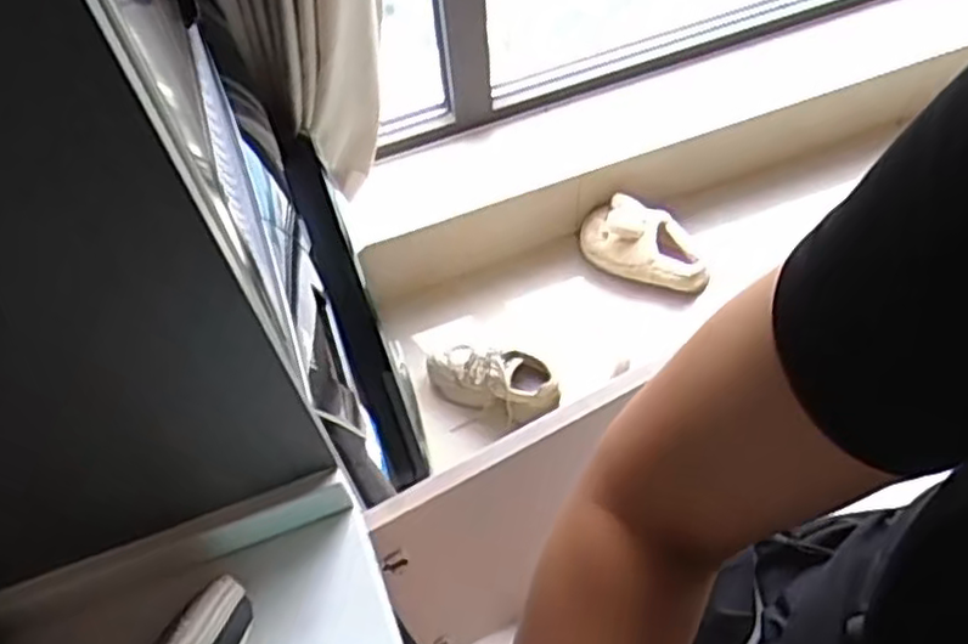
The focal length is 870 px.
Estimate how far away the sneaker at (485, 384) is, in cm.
156.6
